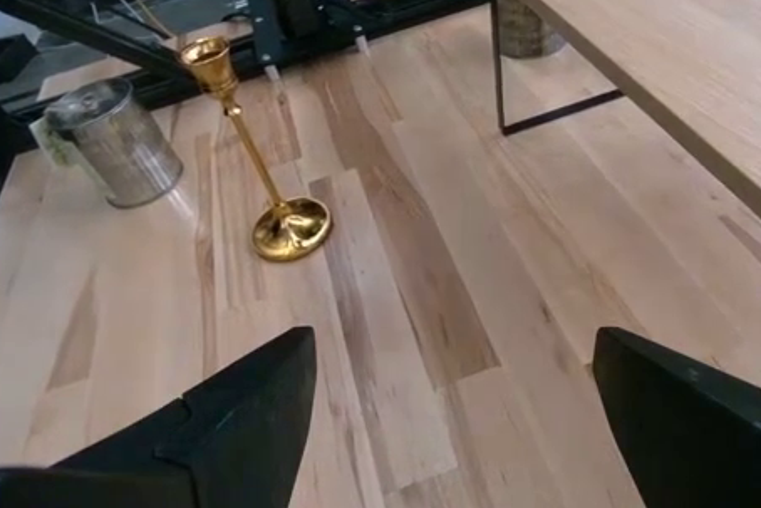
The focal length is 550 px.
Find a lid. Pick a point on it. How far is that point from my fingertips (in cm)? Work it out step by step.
Where the fingertips would meet: at (468, 347), depth ≈ 10.9 cm
Lid: at (93, 101), depth ≈ 47.2 cm
Forward = object depth - fingertip depth = 47.2 - 10.9 = 36.3 cm
Right of the fingertips ≈ -29.3 cm
Down from the fingertips ≈ -15.3 cm
Distance = √(forward² + right² + down²) = √(36.3² + (-29.3)² + (-15.3)²) = 49.1 cm
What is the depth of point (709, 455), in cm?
7.2
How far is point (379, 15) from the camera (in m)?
0.65
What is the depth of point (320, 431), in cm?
32.7
